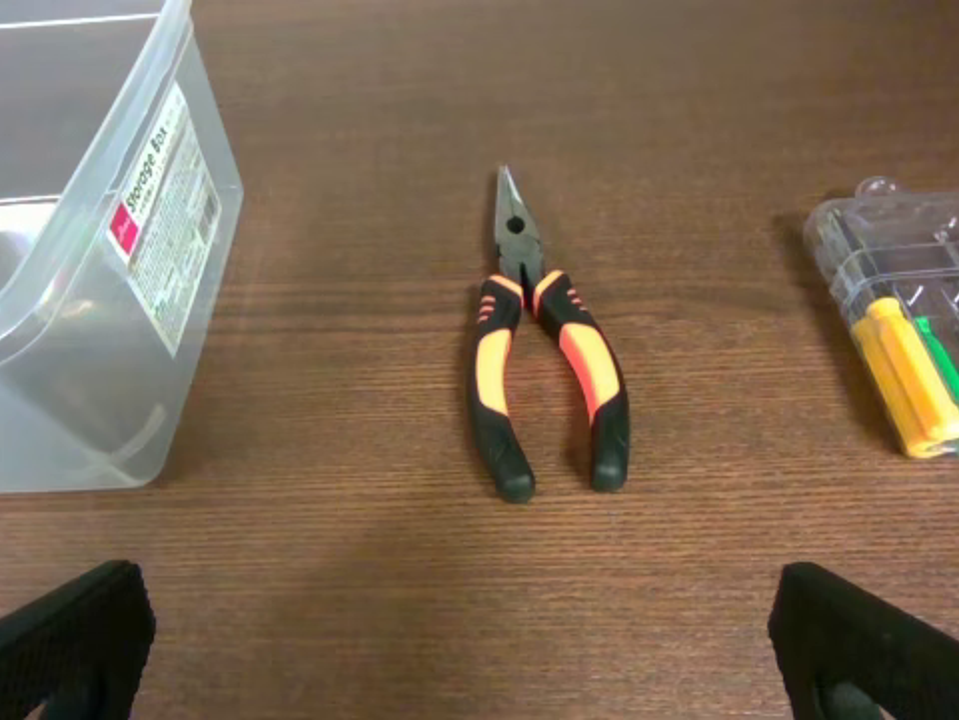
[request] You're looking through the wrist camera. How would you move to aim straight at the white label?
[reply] Left by 10.3 cm, up by 2.1 cm.
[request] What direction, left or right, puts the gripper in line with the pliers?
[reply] Right.
